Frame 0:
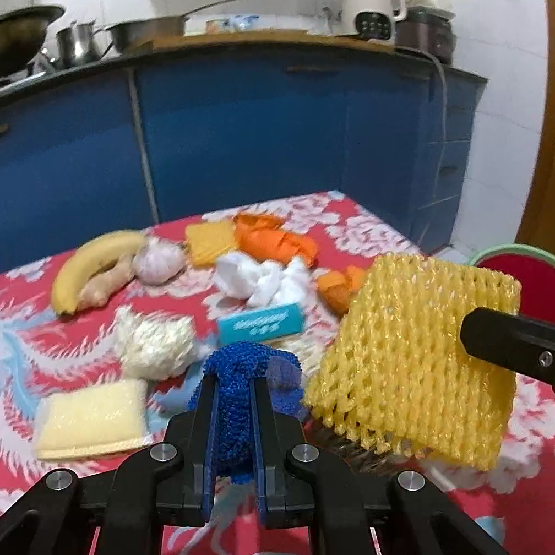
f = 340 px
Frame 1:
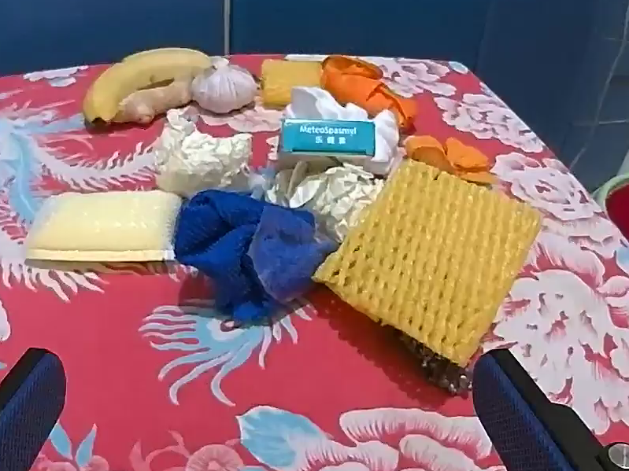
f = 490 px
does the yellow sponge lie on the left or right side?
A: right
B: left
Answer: A
